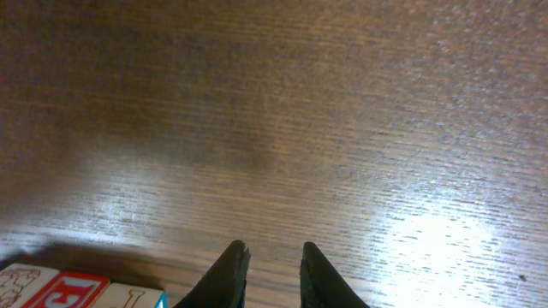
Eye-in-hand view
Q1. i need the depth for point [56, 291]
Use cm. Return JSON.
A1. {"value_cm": 14.2}

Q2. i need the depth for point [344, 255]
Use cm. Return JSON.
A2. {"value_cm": 13.1}

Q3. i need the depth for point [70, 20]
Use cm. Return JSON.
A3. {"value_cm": 11.0}

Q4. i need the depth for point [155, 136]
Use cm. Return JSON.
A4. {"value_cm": 12.2}

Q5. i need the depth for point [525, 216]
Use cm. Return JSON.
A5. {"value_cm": 11.4}

